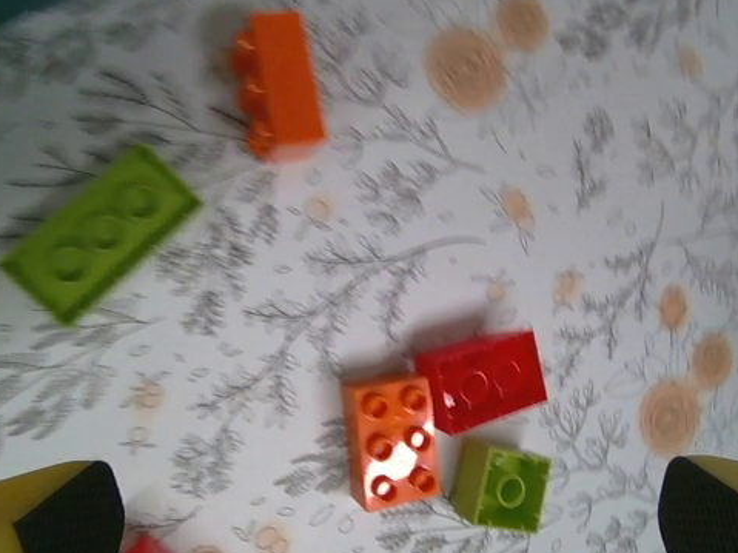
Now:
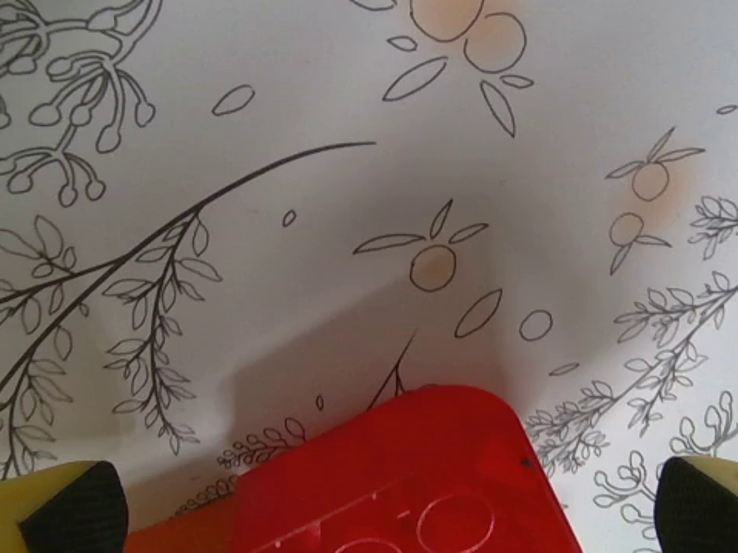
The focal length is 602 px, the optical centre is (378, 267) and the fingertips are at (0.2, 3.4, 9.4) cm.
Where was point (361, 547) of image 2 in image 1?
[473, 375]
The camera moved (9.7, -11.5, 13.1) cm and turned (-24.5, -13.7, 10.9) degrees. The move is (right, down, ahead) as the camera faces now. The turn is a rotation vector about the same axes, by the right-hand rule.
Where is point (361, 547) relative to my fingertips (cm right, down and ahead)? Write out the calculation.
Same point in image 1: (473, 375)
Lens distortion: small
Corrected for the turn = (473, 375) rotated by (24.5, 13.7, -10.9) degrees = (630, 74)
Shift in y = 74 - 547 = -473 px
Pixels from centre = 74 - 267 = -193 px
Depth = (focal length * move down - pixels from centre * move ahead) / shift = (602 * (-11.5) - (-193) * 13.1) / (-473) = (-6923 - (-2528.3)) / (-473) = -4394.7 / (-473) = 9.3 cm
Right of the camera = (x - centre x) * depth / focal length = (361 - 378) * 9.3 / 602 = -0.3 cm
Down from the camera = (y - centre y) * depth / focal length = (547 - 267) * 9.3 / 602 = 4.3 cm
Offset = (right, down, depth) - fingertips = (-0.3, 4.3, 9.3) - (0.2, 3.4, 9.4) = (-0.5, 0.9, -0.1) cm
If I closed now, would that point be between the fingertips? yes
